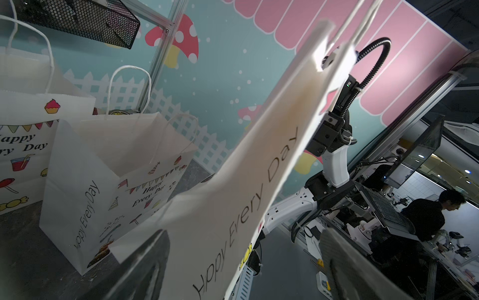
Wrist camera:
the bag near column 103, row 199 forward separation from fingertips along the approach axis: 14.0 cm
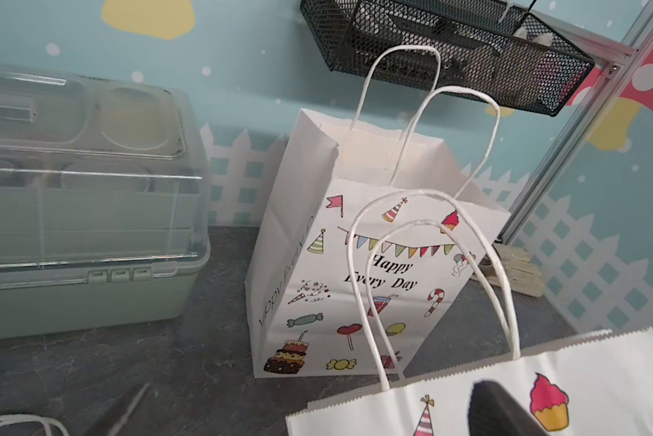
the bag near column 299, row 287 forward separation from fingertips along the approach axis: 25.4 cm
